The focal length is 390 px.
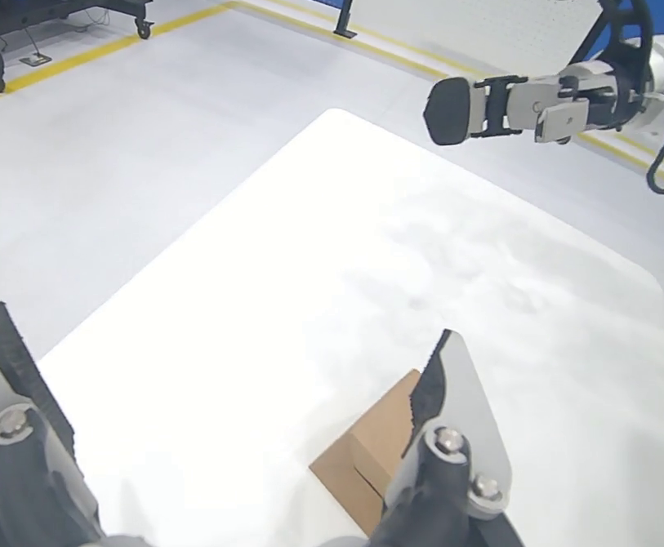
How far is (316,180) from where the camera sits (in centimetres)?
56.4

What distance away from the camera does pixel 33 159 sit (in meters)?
1.261

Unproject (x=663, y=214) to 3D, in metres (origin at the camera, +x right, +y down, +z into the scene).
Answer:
(1.751, -0.309, 2.427)

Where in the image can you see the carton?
[364,460]

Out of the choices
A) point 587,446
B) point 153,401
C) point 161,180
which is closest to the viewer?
point 153,401

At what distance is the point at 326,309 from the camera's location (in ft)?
1.366

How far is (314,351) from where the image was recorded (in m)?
0.375

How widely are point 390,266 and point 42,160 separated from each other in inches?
56.04

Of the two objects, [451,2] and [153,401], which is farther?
[451,2]

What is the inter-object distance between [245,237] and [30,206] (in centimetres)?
112.0

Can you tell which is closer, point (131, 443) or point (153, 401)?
point (131, 443)

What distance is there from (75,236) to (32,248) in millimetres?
132

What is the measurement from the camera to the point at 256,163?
1.632m

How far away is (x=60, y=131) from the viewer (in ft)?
4.629

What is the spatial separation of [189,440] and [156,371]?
2.61 inches

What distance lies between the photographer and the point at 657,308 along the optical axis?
639 mm

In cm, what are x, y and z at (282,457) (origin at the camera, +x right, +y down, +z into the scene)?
(-3.6, 14.5, 29.6)

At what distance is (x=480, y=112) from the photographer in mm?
358
